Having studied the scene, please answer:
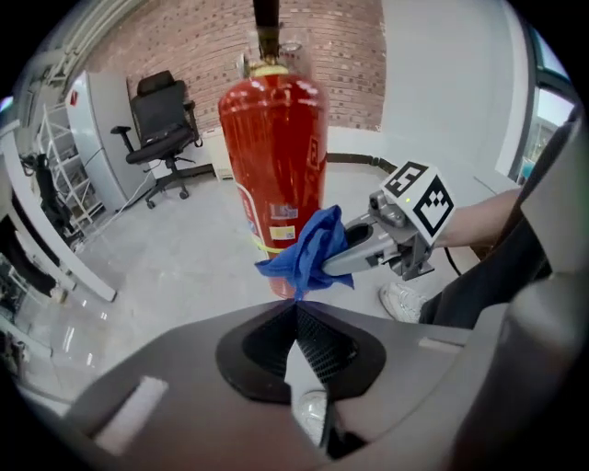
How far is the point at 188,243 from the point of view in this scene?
20.40 inches

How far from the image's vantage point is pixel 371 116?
0.989m

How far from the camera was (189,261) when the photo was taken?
1.466 feet

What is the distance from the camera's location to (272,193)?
0.500 ft

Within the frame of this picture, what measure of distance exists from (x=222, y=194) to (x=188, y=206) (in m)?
0.239

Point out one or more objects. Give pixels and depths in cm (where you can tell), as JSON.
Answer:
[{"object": "shoe", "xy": [405, 299], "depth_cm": 28.8}, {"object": "brick wall", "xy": [340, 55]}, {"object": "office chair", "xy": [166, 129]}]

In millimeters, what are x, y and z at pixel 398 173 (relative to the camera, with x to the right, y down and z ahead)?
(148, -84, 157)

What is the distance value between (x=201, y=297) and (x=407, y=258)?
19.57 inches

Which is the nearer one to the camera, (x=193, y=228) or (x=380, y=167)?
(x=193, y=228)

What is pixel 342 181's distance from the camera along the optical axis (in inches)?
35.15

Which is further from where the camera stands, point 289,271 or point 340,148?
point 340,148

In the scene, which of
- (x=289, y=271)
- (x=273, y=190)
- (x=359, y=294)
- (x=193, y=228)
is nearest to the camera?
(x=273, y=190)

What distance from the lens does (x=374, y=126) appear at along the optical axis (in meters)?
1.052

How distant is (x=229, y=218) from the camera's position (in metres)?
0.633

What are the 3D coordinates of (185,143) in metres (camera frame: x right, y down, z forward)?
(-0.815, -0.679, 0.787)

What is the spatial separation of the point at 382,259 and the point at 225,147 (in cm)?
111.1

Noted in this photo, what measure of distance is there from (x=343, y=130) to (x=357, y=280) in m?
1.349

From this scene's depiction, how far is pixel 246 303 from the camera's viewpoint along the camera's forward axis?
0.340m
